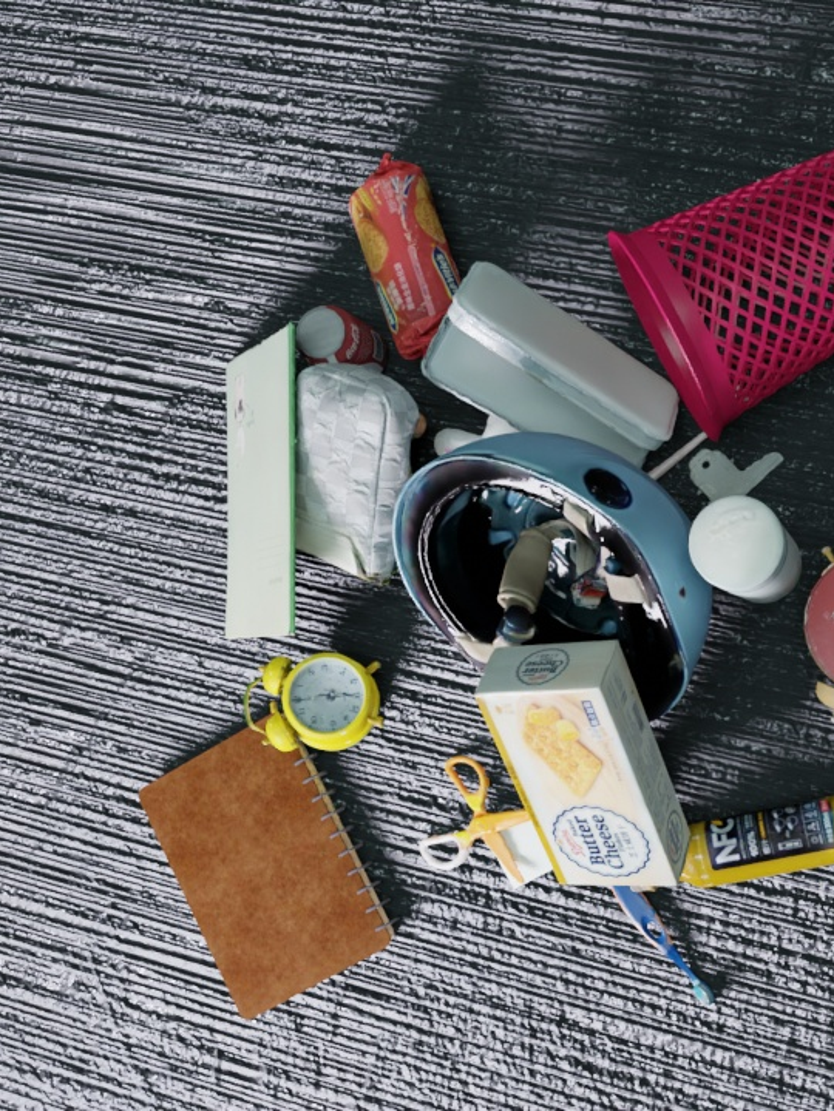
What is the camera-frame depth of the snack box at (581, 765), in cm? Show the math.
Edge pixels: (543, 644), (640, 891)
Physical size parallel to the image plane ~ 20.2 cm
Size in the image = sqrt((640 - 543)**2 + (891 - 644)**2) = 265 px
Focal length ~ 1420 px
Depth = focal length * physical size / size in the image = 1420 * 20.2 / 265 = 108.2 cm
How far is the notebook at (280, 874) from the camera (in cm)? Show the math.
Edge pixels: (210, 747), (320, 983)
Physical size parallel to the image plane ~ 22.9 cm
Size in the image = sqrt((320 - 210)**2 + (983 - 747)**2) = 260 px
Depth = focal length * physical size / size in the image = 1420 * 22.9 / 260 = 125.1 cm
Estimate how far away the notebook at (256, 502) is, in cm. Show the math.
Edge pixels: (262, 340), (260, 638)
Physical size parallel to the image plane ~ 25.4 cm
Size in the image = sqrt((262 - 260)**2 + (638 - 340)**2) = 298 px
Depth = focal length * physical size / size in the image = 1420 * 25.4 / 298 = 121.0 cm
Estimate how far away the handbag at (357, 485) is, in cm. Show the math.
Edge pixels: (366, 365), (366, 580)
Physical size parallel to the image plane ~ 18.1 cm
Size in the image = 580 - 365 = 215 px
Depth = focal length * physical size / size in the image = 1420 * 18.1 / 215 = 119.5 cm
